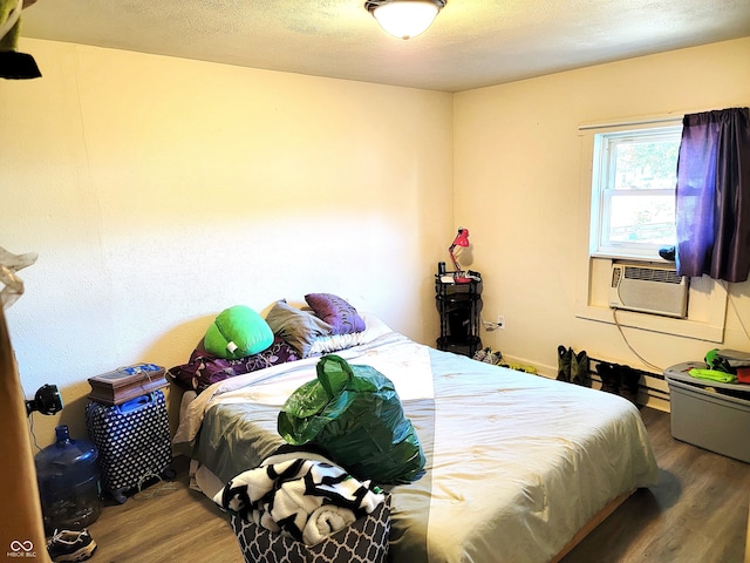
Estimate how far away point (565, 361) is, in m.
3.87
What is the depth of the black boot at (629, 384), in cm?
352.7
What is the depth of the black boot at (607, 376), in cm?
360.9
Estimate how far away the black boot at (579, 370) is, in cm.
377.5
